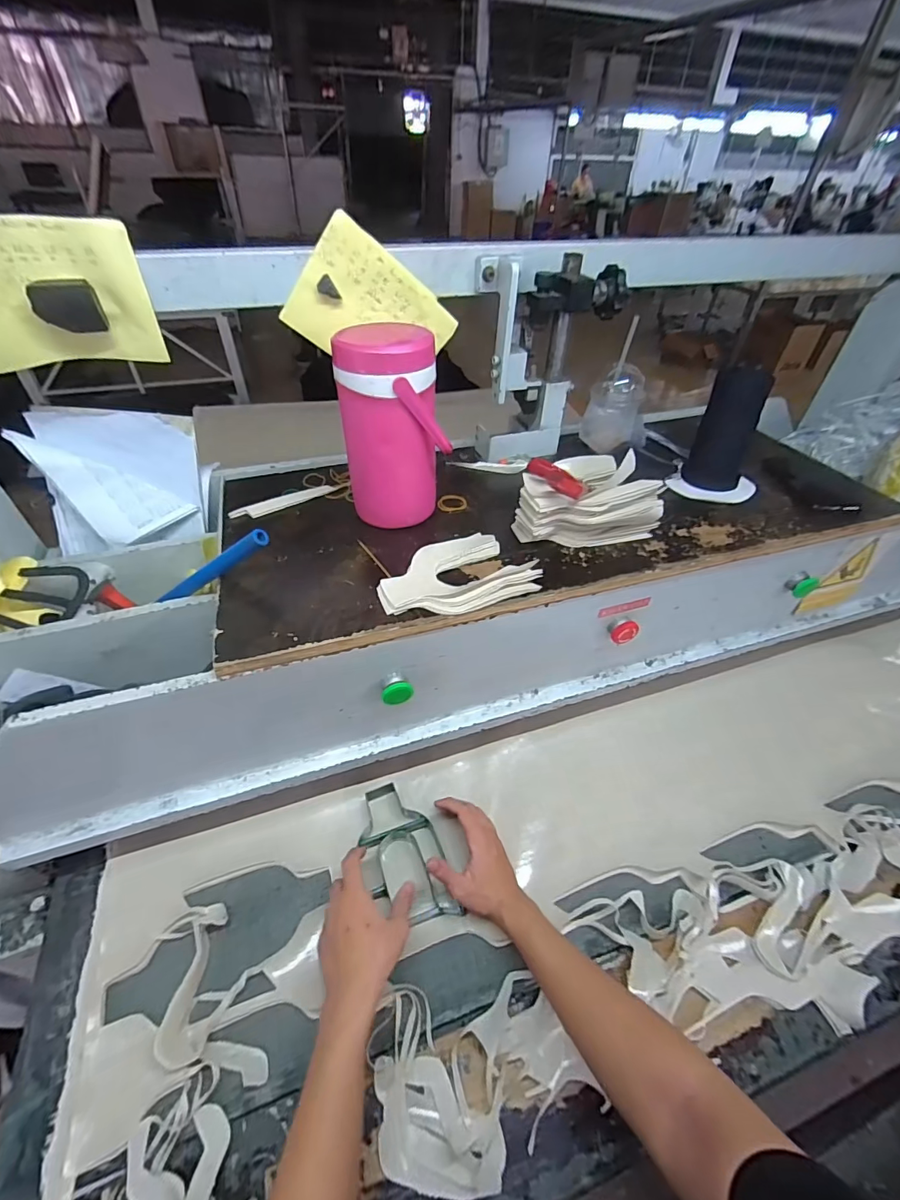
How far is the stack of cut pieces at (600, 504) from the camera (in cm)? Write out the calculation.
Edges: (515, 511), (664, 489)
True size ~ 20.6 cm
Apparent size = sqrt((664 - 515)**2 + (511 - 489)**2) = 151 px
Focal length ~ 470 px
Distance from the camera = focal length * true size / apparent size = 470 * 20.6 / 151 = 64.1 cm
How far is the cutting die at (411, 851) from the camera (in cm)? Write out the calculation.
Edges: (380, 786), (423, 922)
True size ~ 19.3 cm
Apparent size = sqrt((423 - 380)**2 + (922 - 786)**2) = 143 px
Distance from the camera = focal length * true size / apparent size = 470 * 19.3 / 143 = 63.4 cm
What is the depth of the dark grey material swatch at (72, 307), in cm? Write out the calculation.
Edges: (30, 307), (102, 307)
True size ~ 8.4 cm
Apparent size = 102 - 30 = 72 px
Distance from the camera = focal length * true size / apparent size = 470 * 8.4 / 72 = 54.8 cm
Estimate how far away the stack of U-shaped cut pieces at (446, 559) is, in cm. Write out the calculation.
Edges: (377, 597), (534, 562)
True size ~ 19.6 cm
Apparent size = sqrt((534 - 377)**2 + (597 - 562)**2) = 161 px
Distance from the camera = focal length * true size / apparent size = 470 * 19.6 / 161 = 57.2 cm
